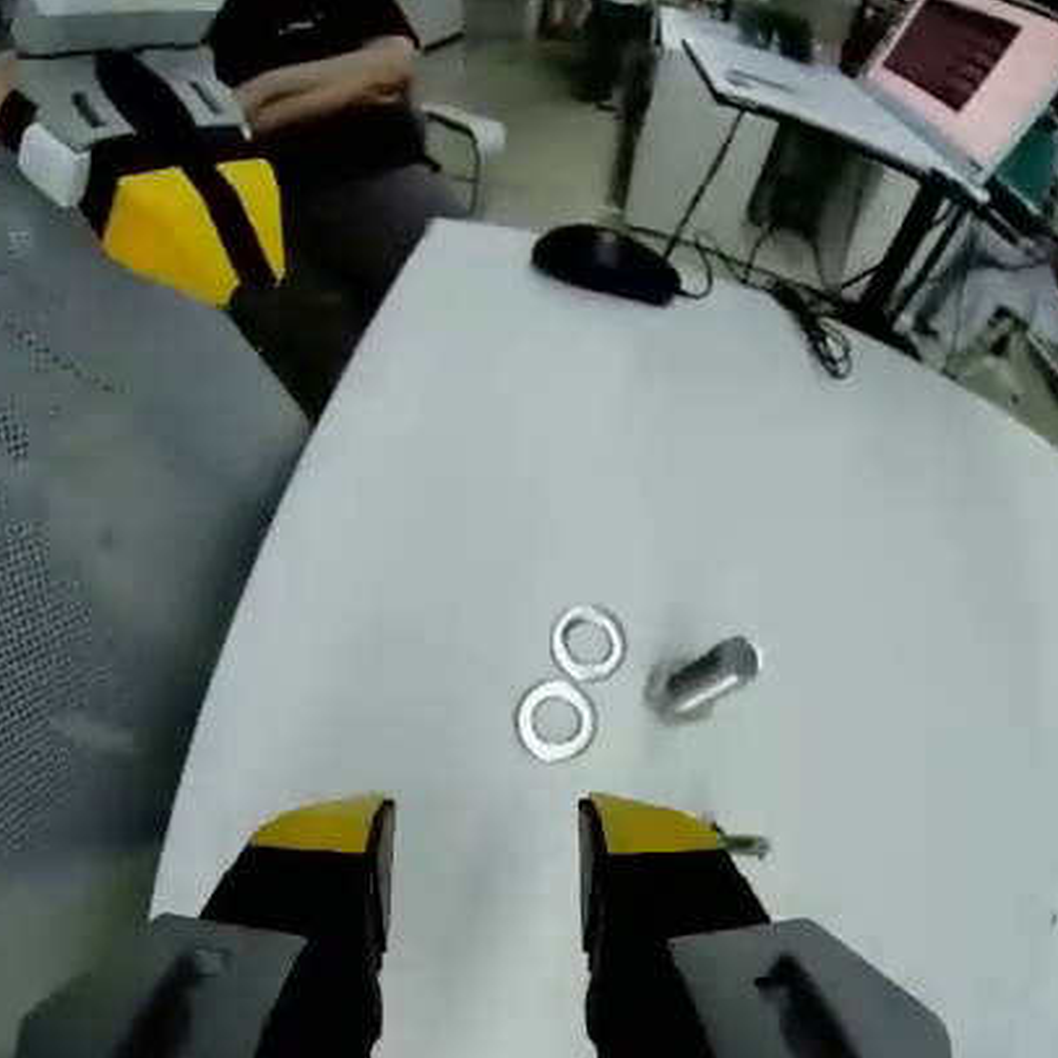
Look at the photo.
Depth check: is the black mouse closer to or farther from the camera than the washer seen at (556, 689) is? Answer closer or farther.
Farther

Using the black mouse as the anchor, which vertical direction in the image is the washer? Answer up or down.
Down

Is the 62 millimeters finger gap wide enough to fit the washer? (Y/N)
Y

